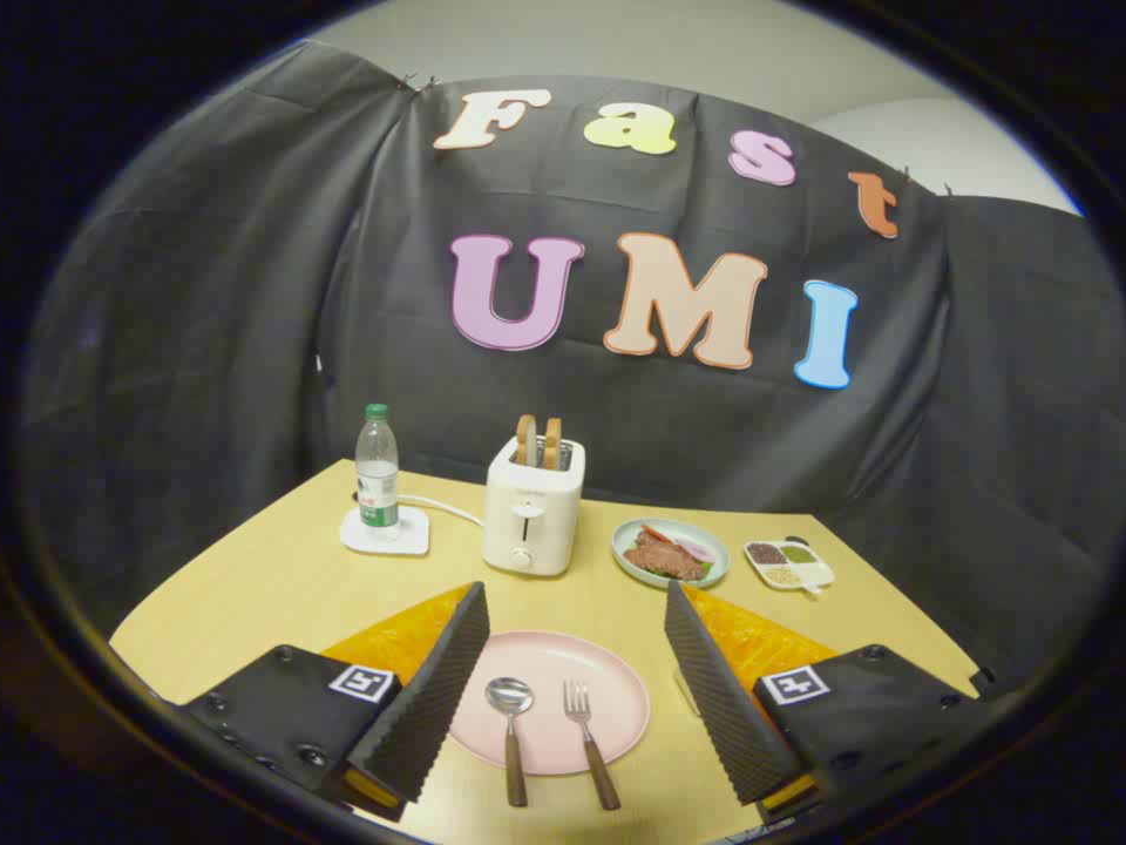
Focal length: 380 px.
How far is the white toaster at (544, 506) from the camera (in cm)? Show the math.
Real size ~ 11.9 cm
Endpoints: (486, 498), (578, 511)
Apparent size = sqrt((578 - 486)**2 + (511 - 498)**2) = 93 px
Distance from the camera = focal length * real size / apparent size = 380 * 11.9 / 93 = 48.6 cm
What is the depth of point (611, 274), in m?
0.797
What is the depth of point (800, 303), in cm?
80.4
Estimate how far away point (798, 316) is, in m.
0.813
